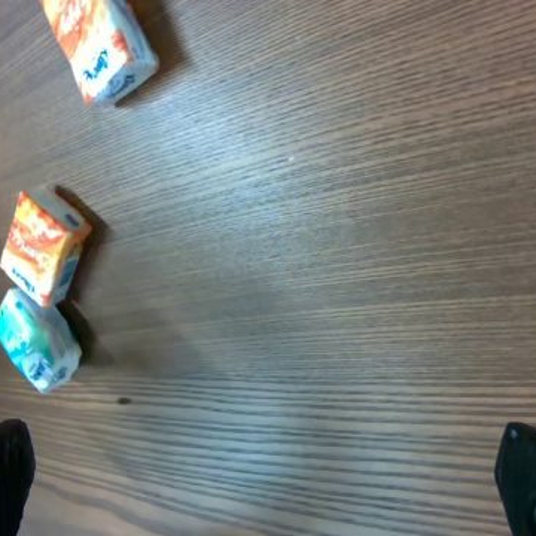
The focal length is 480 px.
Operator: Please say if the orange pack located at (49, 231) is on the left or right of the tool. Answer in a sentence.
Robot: For the orange pack located at (49, 231), it's left.
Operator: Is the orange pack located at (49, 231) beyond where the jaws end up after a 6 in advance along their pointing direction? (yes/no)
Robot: Yes
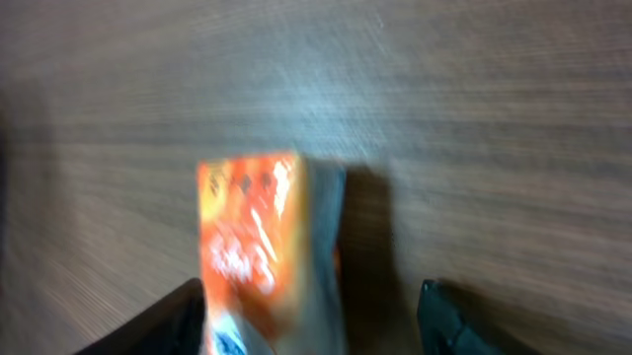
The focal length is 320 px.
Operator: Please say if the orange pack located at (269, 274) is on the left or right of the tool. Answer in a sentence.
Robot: For the orange pack located at (269, 274), it's left.
